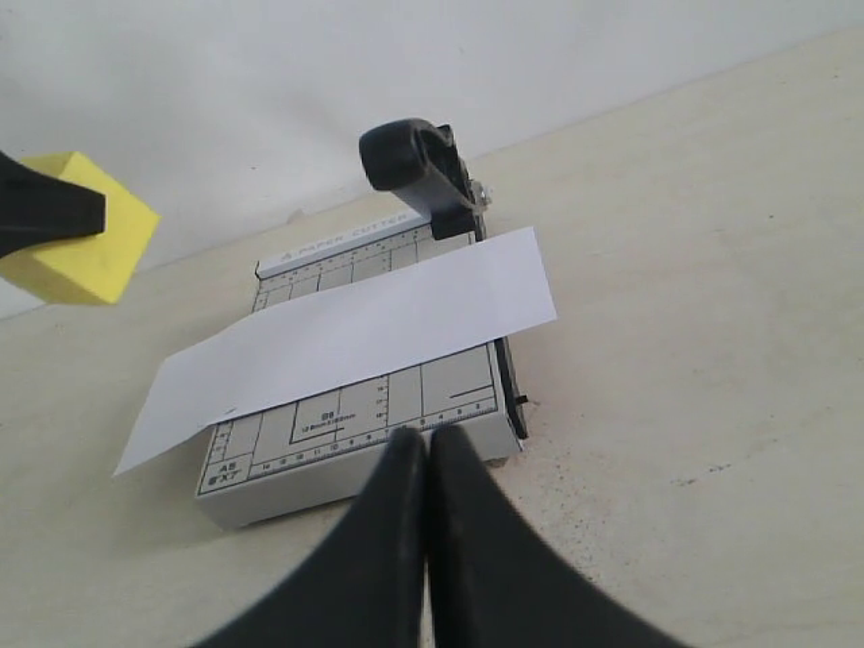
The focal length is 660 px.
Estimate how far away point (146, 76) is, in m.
0.566
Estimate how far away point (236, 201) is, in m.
0.648
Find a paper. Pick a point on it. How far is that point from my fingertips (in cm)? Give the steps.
Where the fingertips would meet: pixel (426, 470), depth ≈ 12.0 cm
Paper: pixel (311, 344), depth ≈ 43.0 cm
Ahead = object depth − fingertip depth = 43.0 − 12.0 = 31.0 cm
Right of the fingertips ≈ -7.6 cm
Down from the fingertips ≈ 0.1 cm
Total distance = √(ahead² + right² + down²) = √(31.0² + (-7.6)² + 0.1²) = 31.9 cm
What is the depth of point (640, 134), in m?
0.560
